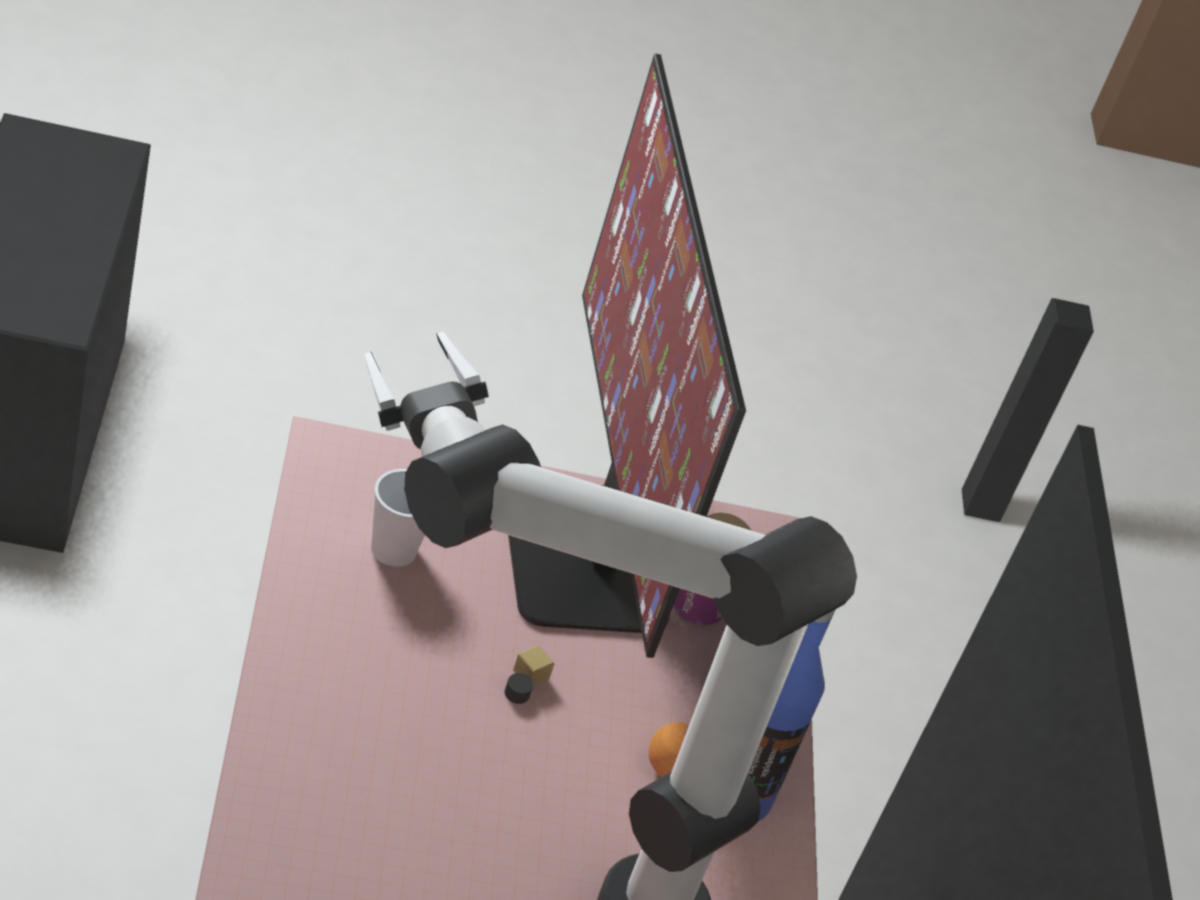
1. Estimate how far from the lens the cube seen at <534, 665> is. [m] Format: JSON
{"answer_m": 2.51}
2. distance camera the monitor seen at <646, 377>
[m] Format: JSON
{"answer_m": 2.48}
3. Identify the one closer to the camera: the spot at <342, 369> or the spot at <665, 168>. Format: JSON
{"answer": "spot at <665, 168>"}
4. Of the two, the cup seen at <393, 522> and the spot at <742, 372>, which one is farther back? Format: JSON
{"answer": "spot at <742, 372>"}
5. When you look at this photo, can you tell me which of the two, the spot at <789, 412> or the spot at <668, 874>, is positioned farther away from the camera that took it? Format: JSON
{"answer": "spot at <789, 412>"}
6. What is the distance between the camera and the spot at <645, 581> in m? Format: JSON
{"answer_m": 2.41}
